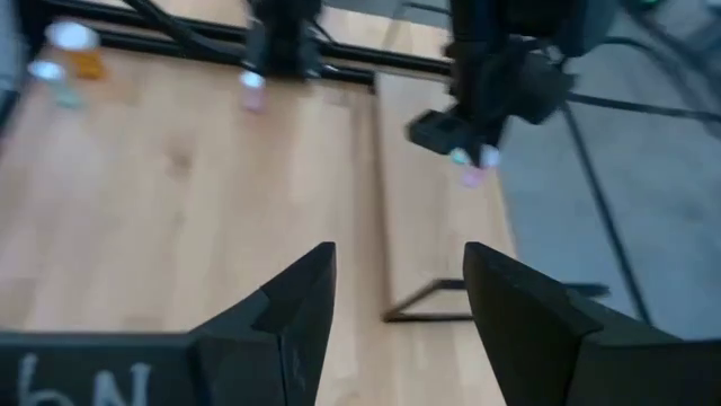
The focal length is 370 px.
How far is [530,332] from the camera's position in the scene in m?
0.069

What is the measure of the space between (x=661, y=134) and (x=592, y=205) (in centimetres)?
91.8

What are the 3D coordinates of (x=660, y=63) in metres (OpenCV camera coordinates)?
(2.101, -0.947, 2.513)

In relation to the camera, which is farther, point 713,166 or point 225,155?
point 713,166

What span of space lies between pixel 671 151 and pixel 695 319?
104.1 cm

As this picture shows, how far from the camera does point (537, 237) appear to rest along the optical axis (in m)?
1.634

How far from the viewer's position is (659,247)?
179.0 centimetres

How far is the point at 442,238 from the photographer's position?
0.518 metres

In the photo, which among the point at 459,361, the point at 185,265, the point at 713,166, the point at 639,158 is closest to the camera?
the point at 185,265

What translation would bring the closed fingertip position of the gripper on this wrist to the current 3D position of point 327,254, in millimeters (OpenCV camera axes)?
(-19, -4, -12)

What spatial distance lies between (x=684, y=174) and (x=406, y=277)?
2452 millimetres

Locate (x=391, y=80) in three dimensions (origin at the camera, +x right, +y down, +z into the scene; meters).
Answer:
(0.053, -0.206, 0.633)

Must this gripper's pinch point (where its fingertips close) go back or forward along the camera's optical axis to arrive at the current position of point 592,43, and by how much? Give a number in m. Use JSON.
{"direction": "forward", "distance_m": 0.163}

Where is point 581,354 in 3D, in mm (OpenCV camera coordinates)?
(34, 24, 55)

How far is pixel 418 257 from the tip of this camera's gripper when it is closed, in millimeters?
398

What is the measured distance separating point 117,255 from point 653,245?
2216mm

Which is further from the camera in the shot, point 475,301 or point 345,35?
point 345,35

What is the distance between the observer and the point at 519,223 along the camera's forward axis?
1641 millimetres

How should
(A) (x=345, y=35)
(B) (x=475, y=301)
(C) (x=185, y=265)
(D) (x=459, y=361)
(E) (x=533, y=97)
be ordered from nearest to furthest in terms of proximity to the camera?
1. (B) (x=475, y=301)
2. (E) (x=533, y=97)
3. (C) (x=185, y=265)
4. (D) (x=459, y=361)
5. (A) (x=345, y=35)

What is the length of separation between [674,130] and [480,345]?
259.6cm

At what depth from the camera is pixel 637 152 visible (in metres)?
2.077

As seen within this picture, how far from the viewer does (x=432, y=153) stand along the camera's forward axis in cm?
58.1

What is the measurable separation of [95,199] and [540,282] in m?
0.552

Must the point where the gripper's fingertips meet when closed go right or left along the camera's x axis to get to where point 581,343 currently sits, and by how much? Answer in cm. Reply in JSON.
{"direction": "right", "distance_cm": 2.3}

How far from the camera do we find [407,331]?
19.45 inches

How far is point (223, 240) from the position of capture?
0.488 meters

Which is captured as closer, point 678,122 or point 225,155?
point 225,155
